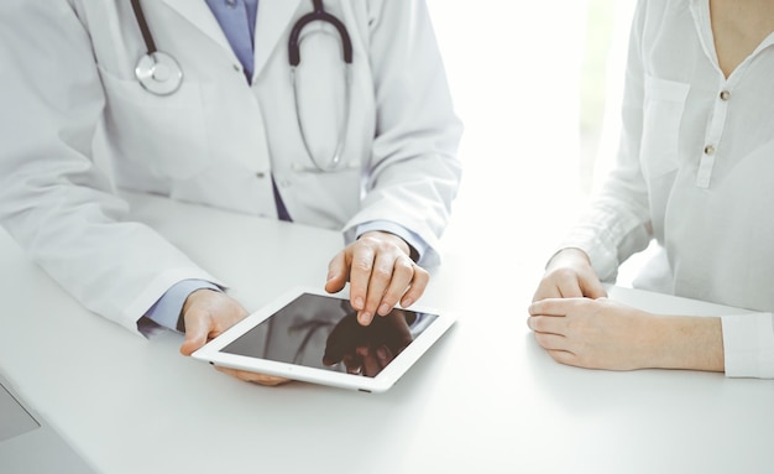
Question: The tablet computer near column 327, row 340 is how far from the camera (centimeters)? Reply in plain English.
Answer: The range from the camera to the tablet computer near column 327, row 340 is 93.6 centimeters.

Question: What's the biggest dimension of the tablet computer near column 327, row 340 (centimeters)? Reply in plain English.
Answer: Measured end to end, the tablet computer near column 327, row 340 is approximately 23.5 centimeters.

